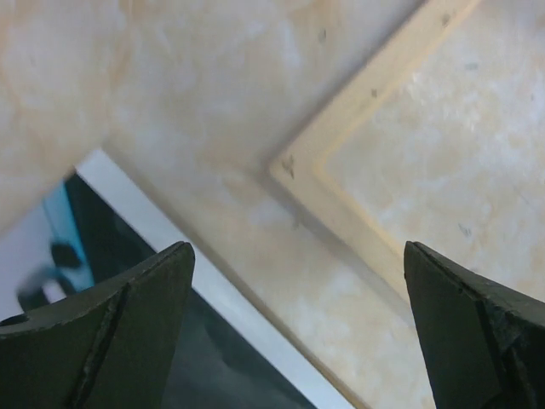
Estimate the camera's range to the spot at (174, 338).
12.9 cm.
From the camera, how far is the spot at (507, 72)?
19.2 cm.
Let me know the depth of the spot at (148, 48).
19.1 cm.
How much distance separates the camera from the spot at (315, 327)?
21.3 cm.
Say which is more distant from the camera: the spot at (67, 362) or the spot at (257, 364).
The spot at (257, 364).
